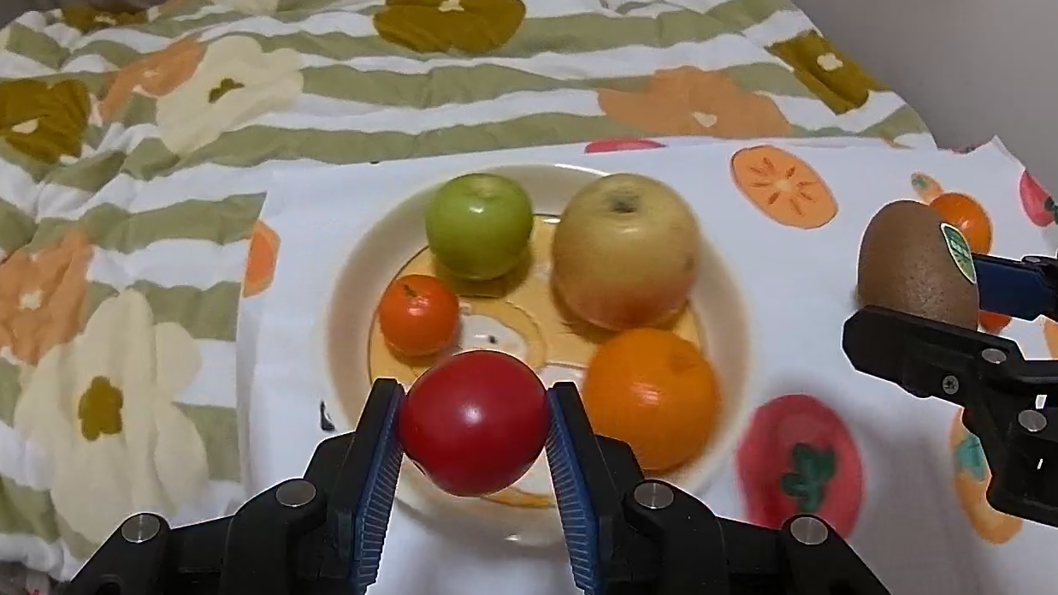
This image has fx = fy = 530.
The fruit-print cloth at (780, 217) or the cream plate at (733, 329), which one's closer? the cream plate
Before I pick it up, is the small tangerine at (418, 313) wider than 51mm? No
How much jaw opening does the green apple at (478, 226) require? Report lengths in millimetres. I'd say 51mm.
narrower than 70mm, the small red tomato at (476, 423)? Yes
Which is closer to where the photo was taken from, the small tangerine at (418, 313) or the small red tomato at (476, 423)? The small red tomato is nearer the lens.
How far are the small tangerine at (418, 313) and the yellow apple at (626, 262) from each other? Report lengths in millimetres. Straight line: 90mm.
